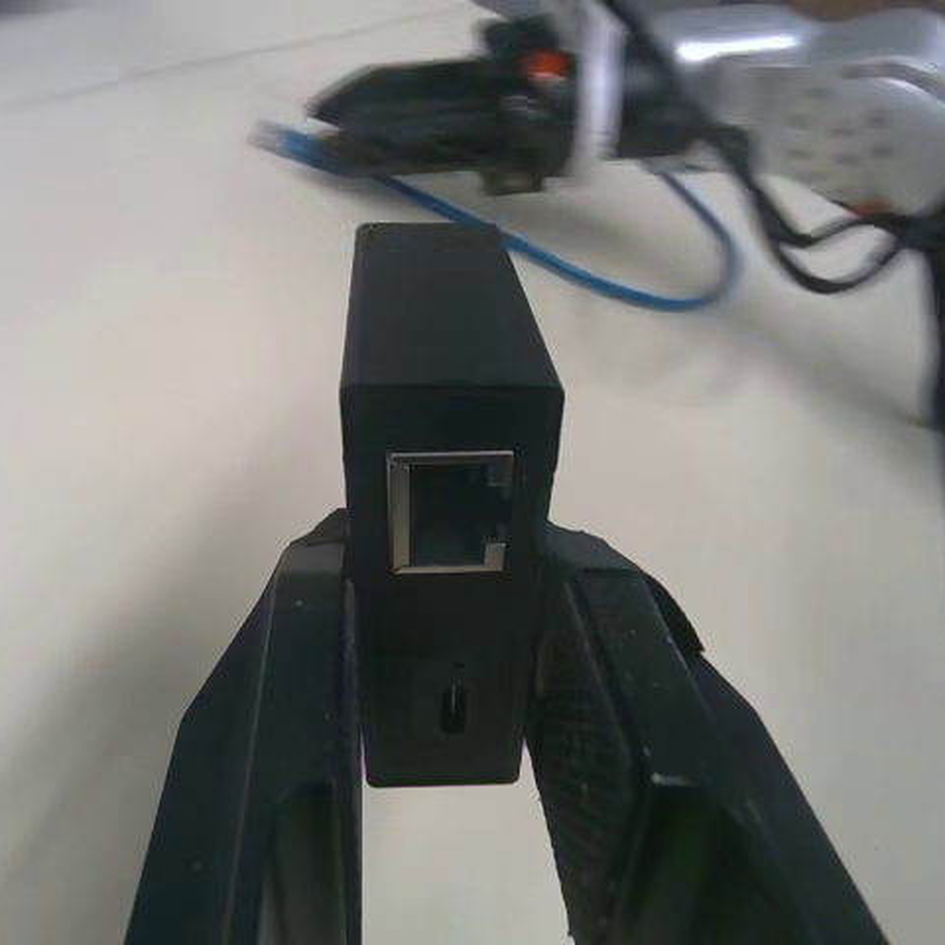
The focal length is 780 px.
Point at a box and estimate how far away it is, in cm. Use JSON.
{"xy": [449, 510], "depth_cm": 7.4}
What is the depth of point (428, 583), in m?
0.077
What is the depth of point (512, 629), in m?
0.079
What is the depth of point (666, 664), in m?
0.066
